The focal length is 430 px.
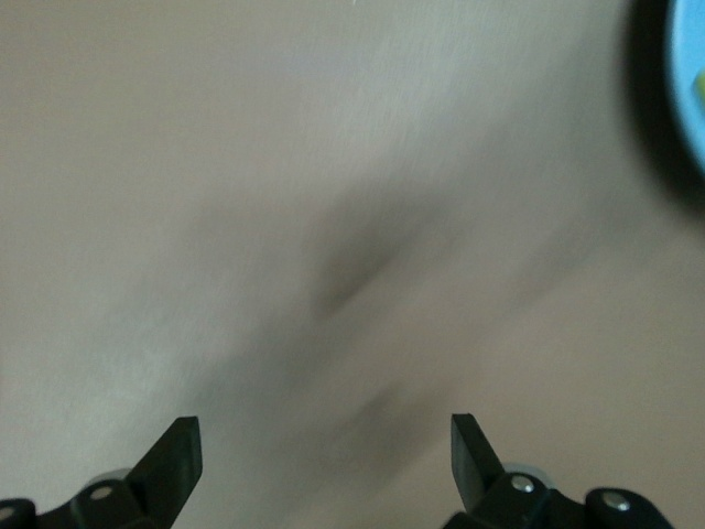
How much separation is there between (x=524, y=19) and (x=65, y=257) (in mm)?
246

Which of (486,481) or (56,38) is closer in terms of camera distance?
(486,481)

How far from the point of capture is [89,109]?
199 millimetres

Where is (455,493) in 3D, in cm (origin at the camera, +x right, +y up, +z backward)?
(5.6, -12.6, -23.5)

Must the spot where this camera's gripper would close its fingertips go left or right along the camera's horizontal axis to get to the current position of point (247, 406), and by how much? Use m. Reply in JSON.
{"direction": "left", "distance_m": 0.047}

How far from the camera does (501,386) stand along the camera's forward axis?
22.1 centimetres

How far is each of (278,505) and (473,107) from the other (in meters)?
0.23

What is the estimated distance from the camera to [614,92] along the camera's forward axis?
0.19m

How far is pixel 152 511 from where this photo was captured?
4.47 inches

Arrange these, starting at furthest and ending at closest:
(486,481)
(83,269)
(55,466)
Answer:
(55,466), (83,269), (486,481)

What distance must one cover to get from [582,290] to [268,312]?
15.7 cm

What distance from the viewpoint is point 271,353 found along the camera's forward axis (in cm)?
22.1

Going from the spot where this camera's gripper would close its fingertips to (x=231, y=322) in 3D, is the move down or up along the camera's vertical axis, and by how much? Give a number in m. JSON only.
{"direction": "up", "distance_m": 0.031}

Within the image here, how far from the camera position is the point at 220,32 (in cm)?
19.0

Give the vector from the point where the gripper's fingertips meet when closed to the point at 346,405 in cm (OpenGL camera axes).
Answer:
(0.6, -1.4, -6.2)

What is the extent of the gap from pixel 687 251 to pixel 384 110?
0.526 ft

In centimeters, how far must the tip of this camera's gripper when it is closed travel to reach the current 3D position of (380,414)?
7.0

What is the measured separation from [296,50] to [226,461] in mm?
215

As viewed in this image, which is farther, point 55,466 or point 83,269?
point 55,466

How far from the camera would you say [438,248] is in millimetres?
208

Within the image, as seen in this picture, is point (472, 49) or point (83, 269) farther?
point (83, 269)

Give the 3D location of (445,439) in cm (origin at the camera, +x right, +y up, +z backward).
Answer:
(4.9, -9.3, -22.9)

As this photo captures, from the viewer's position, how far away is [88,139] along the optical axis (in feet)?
0.66

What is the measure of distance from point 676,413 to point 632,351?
44mm

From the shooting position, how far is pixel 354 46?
190 millimetres

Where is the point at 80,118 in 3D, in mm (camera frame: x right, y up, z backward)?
(-130, 70, -200)

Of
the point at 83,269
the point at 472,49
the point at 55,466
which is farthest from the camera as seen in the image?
the point at 55,466
